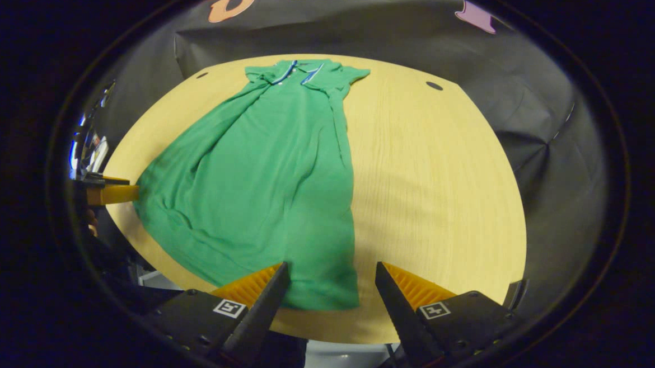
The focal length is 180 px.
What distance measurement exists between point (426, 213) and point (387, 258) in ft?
0.25

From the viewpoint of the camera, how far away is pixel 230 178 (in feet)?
0.64

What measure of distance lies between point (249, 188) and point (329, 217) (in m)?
0.10

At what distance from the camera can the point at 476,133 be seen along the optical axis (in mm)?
272

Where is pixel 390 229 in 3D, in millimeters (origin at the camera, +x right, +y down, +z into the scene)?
(64, 53, 170)

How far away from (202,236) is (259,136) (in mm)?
165

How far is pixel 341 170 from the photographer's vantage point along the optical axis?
0.20m

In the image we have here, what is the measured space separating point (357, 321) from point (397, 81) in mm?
529

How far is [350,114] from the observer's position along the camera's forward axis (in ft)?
0.89

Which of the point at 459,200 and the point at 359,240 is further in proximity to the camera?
the point at 459,200

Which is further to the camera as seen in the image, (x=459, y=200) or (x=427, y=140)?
(x=427, y=140)

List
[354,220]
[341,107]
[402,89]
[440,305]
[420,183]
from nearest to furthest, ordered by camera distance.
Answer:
[440,305], [354,220], [420,183], [341,107], [402,89]

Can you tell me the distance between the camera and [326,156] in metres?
0.22

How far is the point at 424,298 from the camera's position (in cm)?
7.4

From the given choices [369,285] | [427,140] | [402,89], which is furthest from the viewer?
[402,89]

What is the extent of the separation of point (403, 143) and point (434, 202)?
0.350 ft

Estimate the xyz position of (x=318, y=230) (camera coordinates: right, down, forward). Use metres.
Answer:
(-0.009, 0.050, 0.166)

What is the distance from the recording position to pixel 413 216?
178mm

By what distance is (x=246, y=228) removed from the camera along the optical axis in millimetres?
165

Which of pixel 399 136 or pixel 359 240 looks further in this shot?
pixel 399 136

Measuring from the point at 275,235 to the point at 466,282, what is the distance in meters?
0.23

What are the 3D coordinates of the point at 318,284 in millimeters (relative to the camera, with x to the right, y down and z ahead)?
(-9, 101, 136)

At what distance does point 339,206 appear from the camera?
0.595 ft
